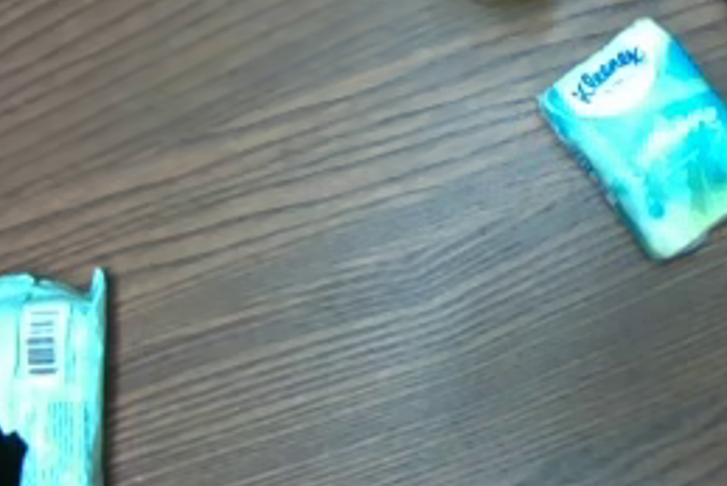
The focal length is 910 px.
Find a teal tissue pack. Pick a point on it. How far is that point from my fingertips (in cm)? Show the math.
Where the fingertips would meet: pixel (499, 475), depth ≈ 9.5 cm
Teal tissue pack: pixel (641, 119), depth ≈ 32.1 cm
Forward = object depth - fingertip depth = 32.1 - 9.5 = 22.6 cm
Right of the fingertips ≈ 5.0 cm
Down from the fingertips ≈ -4.2 cm
Total distance = √(forward² + right² + down²) = √(22.6² + 5.0² + (-4.2)²) = 23.5 cm
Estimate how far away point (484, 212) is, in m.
0.349
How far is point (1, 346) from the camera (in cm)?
32.9
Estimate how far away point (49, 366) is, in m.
0.330
